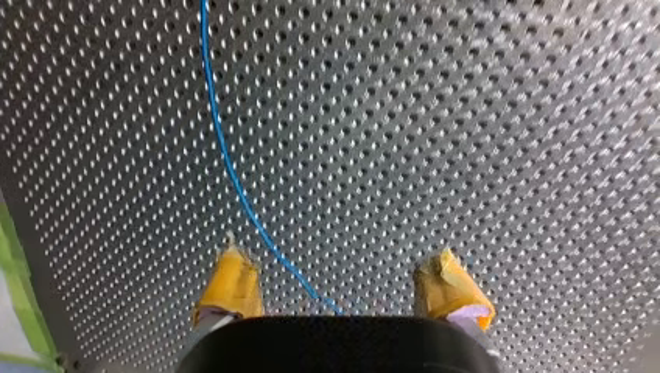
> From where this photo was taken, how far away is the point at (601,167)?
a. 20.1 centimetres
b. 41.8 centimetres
b.
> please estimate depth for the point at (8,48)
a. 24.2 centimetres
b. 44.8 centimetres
b.
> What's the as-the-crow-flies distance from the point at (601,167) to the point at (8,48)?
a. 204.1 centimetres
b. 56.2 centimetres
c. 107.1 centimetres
b.
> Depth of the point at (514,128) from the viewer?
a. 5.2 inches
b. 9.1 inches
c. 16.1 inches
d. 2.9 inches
c.
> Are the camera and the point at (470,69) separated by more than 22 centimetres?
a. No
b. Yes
b.
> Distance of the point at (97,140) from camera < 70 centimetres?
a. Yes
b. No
a.
